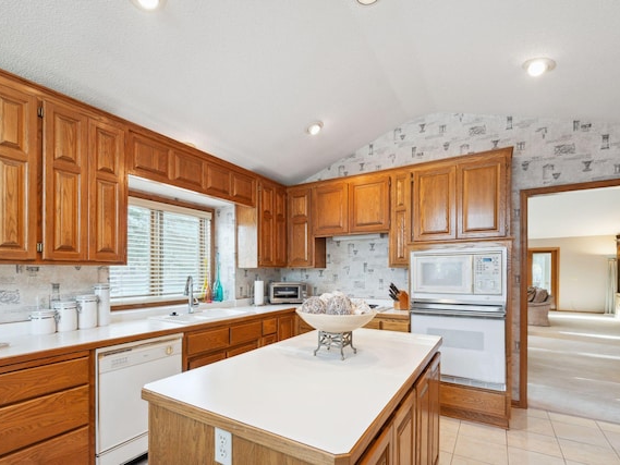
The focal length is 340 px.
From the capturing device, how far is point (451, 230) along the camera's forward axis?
324 cm

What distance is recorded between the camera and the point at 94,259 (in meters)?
2.30

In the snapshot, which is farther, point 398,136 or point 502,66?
point 398,136

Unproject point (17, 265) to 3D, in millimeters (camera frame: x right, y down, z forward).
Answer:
(-1870, 209, 2109)

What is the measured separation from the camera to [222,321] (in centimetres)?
292

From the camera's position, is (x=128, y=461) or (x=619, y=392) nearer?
(x=128, y=461)

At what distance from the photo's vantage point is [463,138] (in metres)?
3.68

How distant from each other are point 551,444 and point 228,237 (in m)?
3.48

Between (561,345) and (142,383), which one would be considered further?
(561,345)

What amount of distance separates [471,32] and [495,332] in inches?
89.6

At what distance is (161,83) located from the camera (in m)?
2.32

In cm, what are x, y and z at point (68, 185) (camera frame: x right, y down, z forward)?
(-158, -31, 217)

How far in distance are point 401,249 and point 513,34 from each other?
6.53ft

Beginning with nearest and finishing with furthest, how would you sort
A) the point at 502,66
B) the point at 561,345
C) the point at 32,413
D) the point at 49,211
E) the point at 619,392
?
the point at 32,413
the point at 49,211
the point at 502,66
the point at 619,392
the point at 561,345

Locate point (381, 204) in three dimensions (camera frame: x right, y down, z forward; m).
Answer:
(0.77, -0.30, 3.66)

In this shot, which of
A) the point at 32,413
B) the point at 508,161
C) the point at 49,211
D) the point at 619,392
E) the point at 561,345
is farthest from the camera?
the point at 561,345

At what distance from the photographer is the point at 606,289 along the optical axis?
9.85m

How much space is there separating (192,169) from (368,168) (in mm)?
2128

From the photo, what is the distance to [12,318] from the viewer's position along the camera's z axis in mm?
2142

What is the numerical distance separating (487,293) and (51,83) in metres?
3.56

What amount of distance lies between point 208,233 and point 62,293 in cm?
175

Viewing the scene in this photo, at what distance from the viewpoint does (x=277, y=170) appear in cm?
406

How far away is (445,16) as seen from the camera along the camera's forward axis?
2.11 m
